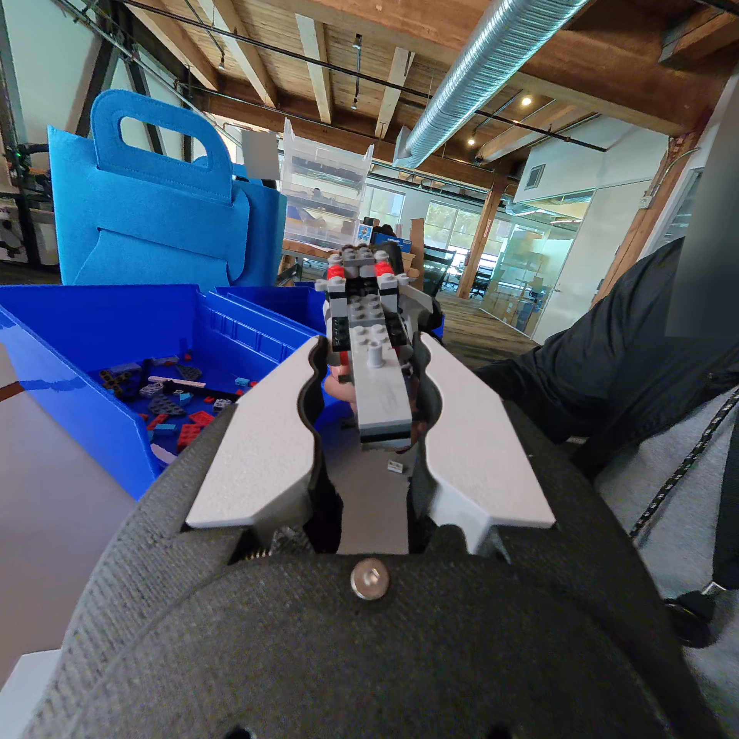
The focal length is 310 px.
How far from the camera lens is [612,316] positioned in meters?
0.37

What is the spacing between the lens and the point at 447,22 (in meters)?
2.81

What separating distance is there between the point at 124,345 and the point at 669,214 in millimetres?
4997

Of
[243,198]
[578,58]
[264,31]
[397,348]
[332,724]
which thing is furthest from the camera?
[264,31]

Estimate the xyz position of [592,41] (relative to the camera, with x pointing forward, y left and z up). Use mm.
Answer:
(2910, -2097, 3076)

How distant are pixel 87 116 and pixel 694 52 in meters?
6.98

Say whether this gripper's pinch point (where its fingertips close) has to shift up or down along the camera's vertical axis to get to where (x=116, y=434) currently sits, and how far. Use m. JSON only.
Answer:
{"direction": "down", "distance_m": 0.059}

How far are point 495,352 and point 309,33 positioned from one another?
15.083 feet

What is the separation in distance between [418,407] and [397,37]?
13.875 feet

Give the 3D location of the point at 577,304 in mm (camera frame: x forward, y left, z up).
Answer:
(4482, -3002, 937)

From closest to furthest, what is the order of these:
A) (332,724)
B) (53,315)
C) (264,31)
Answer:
(332,724), (53,315), (264,31)

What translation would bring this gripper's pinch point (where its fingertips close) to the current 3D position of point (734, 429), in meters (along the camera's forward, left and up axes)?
(0.088, -0.283, -0.062)

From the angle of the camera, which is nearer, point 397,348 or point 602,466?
point 397,348

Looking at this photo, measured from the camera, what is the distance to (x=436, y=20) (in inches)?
110.33

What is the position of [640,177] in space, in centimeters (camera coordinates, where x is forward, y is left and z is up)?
(387.2, -338.1, 239.6)

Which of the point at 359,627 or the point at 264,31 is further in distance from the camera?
the point at 264,31

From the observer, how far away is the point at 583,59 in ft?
9.73

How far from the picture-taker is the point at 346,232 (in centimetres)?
163.9

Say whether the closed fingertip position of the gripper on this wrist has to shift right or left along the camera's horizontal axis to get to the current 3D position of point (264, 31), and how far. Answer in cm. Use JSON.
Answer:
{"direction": "left", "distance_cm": 151.8}

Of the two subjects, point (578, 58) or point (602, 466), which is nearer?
point (602, 466)

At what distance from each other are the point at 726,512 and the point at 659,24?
4888 millimetres

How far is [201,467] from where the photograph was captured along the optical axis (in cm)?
7.3

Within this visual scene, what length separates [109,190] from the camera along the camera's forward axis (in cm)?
45.4

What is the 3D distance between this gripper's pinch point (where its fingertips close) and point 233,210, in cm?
45.3

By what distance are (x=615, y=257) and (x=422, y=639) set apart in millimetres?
5105

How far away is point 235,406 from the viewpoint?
0.09 m

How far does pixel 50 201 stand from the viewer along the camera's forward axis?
2.90 m
